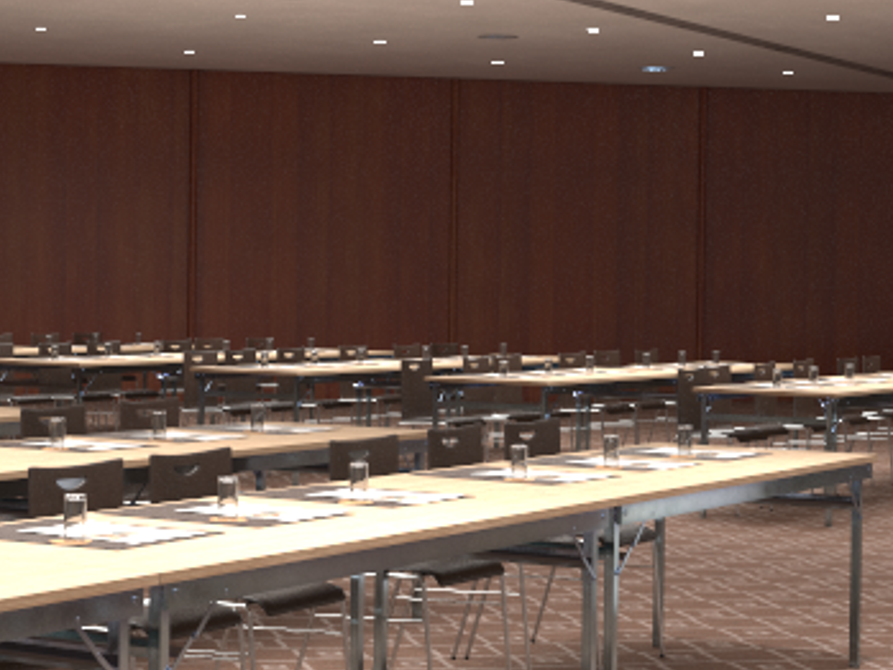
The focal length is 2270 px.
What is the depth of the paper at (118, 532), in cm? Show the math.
Endpoints: (19, 525), (218, 535)
Real size ≈ 50.5 cm
Apparent size = √((218 − 19)² + (535 − 525)²) = 199 px
Distance = focal length × real size / apparent size = 2270 × 50.5 / 199 = 576.1 cm
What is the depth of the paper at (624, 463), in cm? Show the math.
Endpoints: (569, 464), (693, 464)
Real size ≈ 45.1 cm
Apparent size = 693 − 569 = 124 px
Distance = focal length × real size / apparent size = 2270 × 45.1 / 124 = 825.6 cm
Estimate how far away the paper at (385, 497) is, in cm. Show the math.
Endpoints: (302, 497), (469, 497)
Real size ≈ 50.6 cm
Apparent size = 469 − 302 = 167 px
Distance = focal length × real size / apparent size = 2270 × 50.6 / 167 = 687.8 cm
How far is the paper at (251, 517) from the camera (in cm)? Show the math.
Endpoints: (172, 514), (343, 514)
Real size ≈ 47.7 cm
Apparent size = 343 − 172 = 171 px
Distance = focal length × real size / apparent size = 2270 × 47.7 / 171 = 633.2 cm
